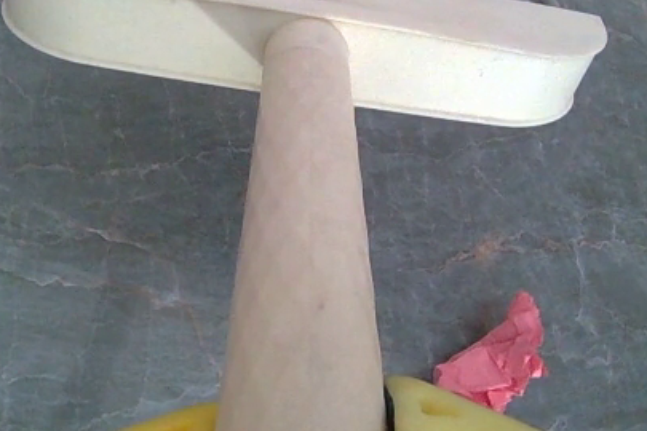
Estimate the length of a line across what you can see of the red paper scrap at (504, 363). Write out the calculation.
True span ≈ 2.5 cm
Edge pixels: (482, 338), (524, 386)
Span in pixels = √((524 − 482)² + (386 − 338)²) = 64 px
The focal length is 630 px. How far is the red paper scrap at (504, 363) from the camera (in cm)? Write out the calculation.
Depth = focal length × true span ÷ span in pixels = 630 × 2.5 ÷ 64 = 24.6 cm
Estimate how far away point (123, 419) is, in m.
0.212
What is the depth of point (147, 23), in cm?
14.6
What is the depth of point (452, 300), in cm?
28.6
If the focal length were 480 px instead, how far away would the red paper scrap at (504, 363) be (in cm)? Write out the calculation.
Depth = focal length × true span ÷ span in pixels = 480 × 2.5 ÷ 64 = 18.8 cm
